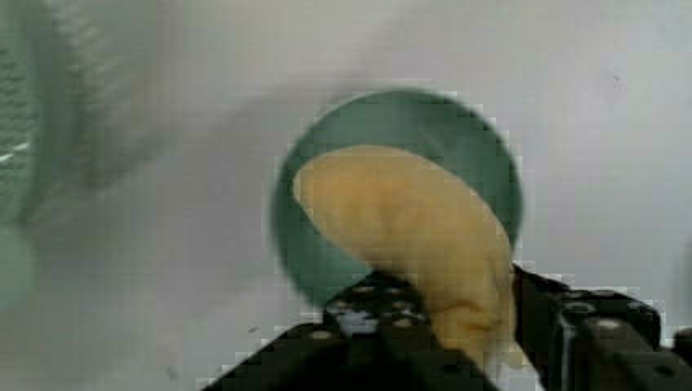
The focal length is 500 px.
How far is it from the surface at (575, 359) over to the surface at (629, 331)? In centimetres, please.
1.4 centimetres.
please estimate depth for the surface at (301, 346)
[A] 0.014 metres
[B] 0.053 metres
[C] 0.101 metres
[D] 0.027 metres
[C] 0.101 metres
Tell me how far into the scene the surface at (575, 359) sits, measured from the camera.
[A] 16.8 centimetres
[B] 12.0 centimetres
[B] 12.0 centimetres
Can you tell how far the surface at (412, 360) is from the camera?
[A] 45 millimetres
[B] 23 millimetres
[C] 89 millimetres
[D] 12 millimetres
[C] 89 millimetres
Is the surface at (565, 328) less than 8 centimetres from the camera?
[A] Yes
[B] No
[B] No
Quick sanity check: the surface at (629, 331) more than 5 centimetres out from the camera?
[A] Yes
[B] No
[A] Yes
